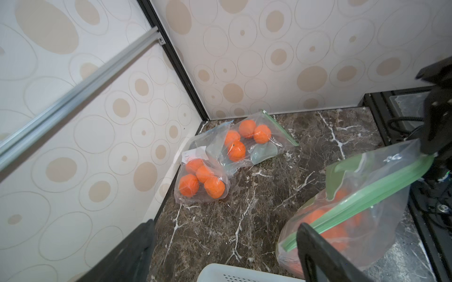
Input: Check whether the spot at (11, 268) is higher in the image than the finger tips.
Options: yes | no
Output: no
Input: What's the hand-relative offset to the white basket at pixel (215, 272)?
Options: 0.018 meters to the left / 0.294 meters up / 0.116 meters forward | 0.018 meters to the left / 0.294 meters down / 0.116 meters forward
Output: 0.018 meters to the left / 0.294 meters down / 0.116 meters forward
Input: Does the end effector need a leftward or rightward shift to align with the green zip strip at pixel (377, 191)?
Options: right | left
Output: right
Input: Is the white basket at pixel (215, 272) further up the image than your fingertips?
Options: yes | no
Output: no
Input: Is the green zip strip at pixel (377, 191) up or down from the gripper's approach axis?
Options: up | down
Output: down
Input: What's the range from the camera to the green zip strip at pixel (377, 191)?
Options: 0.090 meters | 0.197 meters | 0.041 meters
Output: 0.197 meters
